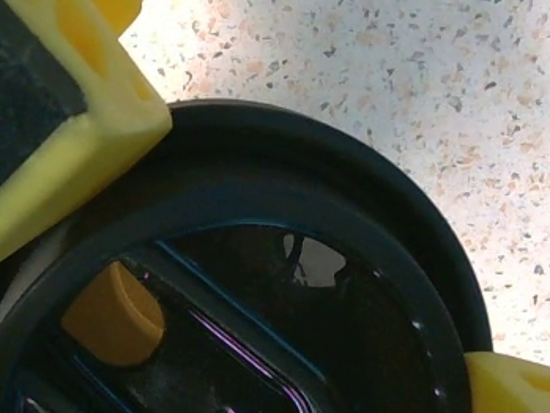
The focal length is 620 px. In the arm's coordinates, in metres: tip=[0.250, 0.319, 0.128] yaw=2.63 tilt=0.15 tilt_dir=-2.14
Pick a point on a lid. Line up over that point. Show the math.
Lid: pixel (338, 243)
Spot straight below the gripper: (222, 376)
Error right in the image ≈ 0.016 m
Error up in the image ≈ 0.025 m
Image right, in the arm's axes = (cos(yaw), sin(yaw)) = (cos(2.63), sin(2.63)) = (-0.872, 0.490)
Image up, in the arm's axes = (-sin(yaw), cos(yaw)) = (-0.490, -0.872)
Move = error right · image right + error up · image up = 0.016 · (-0.872, 0.490) + 0.025 · (-0.490, -0.872) = (-0.026, -0.014) m
Goal = tip + move = (0.250, 0.319) + (-0.026, -0.014) = (0.224, 0.305) m
Distance to move = √((-0.026)² + (-0.014)²) = 0.030 m
Lined up to begin with (within 0.02 m)? 0.030 ≥ 0.02, so no
